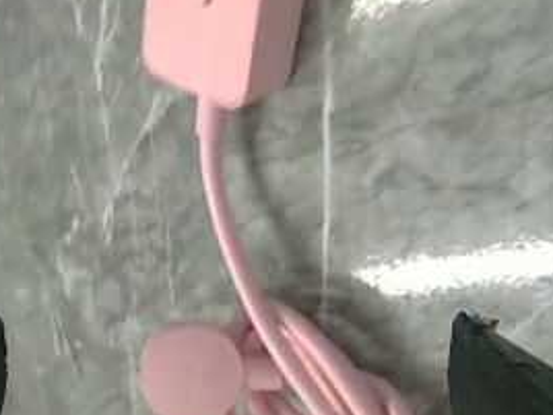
**Question:** distance from camera to the spot at (164, 387)? Give it in cm.
**Answer:** 28.1 cm.

**Question:** Order the spot at (25, 44) and the spot at (494, 180) by distance to the camera: which is closest?
**Answer:** The spot at (494, 180).

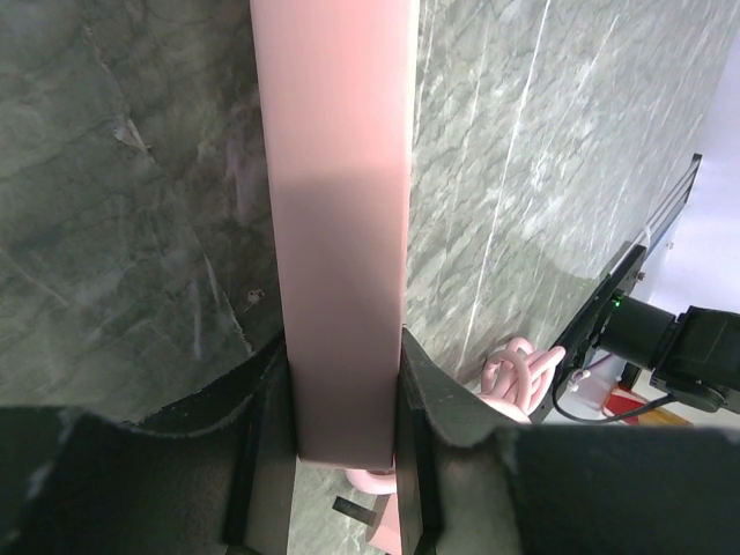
**Question:** distance from camera to the spot at (73, 155)? Give it in cm.
**Answer:** 8.7 cm.

**Question:** Order the spot at (594, 313) and the spot at (162, 392) by distance to the camera: which is closest?
**Answer:** The spot at (162, 392).

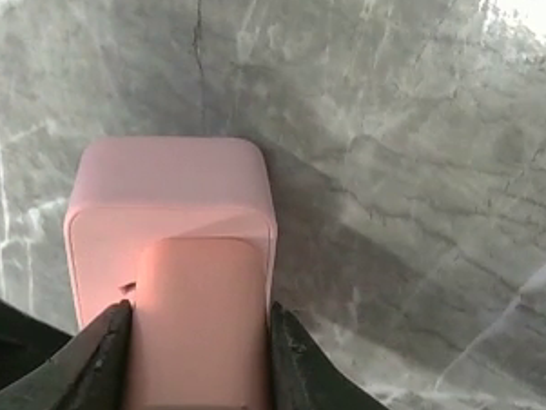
**Question:** distance from camera to the spot at (441, 102)? Give it in cm.
**Answer:** 12.5 cm.

**Question:** Order the spot at (414, 291) and the spot at (31, 343) by distance to the camera: which is closest?
**Answer:** The spot at (414, 291).

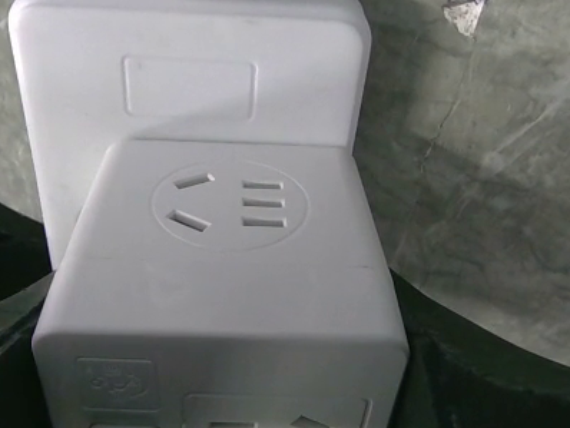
**Question:** distance from camera to the spot at (226, 158)? Give it in cm.
**Answer:** 12.3 cm.

